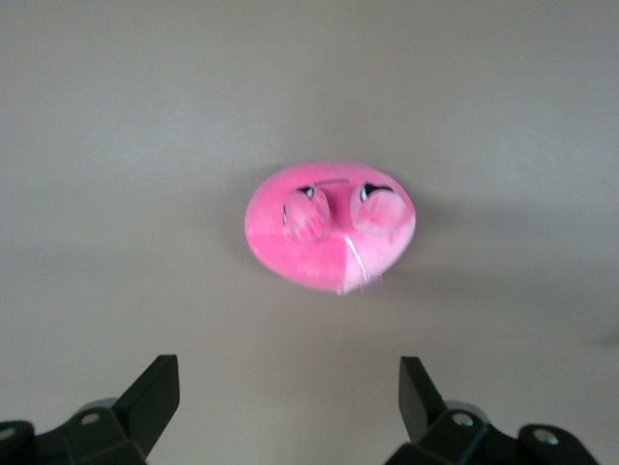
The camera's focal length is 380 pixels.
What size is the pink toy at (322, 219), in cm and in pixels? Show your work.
Actual size ≈ 16.7 cm
Edge pixels: (259, 188), (397, 257)
Apparent size = √((397 - 259)² + (257 - 188)²) = 154 px
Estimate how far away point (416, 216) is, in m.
0.497
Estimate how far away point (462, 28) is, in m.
0.458
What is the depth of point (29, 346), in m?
0.535
